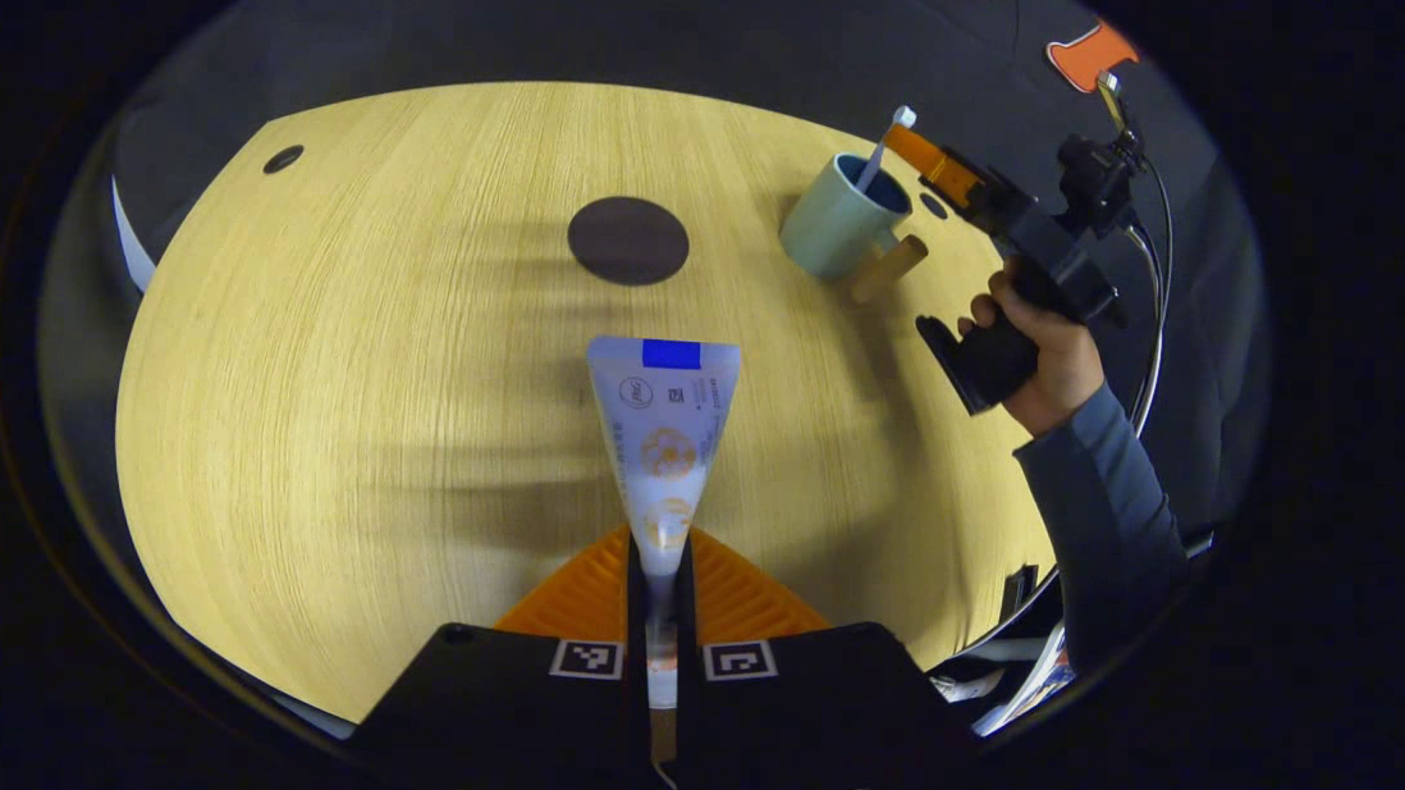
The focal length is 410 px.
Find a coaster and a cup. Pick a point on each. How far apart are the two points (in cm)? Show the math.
Coaster: at (628, 241), depth ≈ 32.5 cm
Cup: at (837, 227), depth ≈ 29.6 cm
Offset in the image plane ≈ 17.1 cm
Depth offset = 32.5 - 29.6 = 2.9 cm
Distance = sqrt(offset in the image plane^2 + depth offset^2) = sqrt(17.1^2 + 2.9^2) = 17.3 cm
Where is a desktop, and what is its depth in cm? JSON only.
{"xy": [351, 400], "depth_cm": 21.8}
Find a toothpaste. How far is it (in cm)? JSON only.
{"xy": [663, 438], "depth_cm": 12.3}
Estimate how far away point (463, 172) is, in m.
0.32
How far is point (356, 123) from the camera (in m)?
0.31
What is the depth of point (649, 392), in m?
0.13
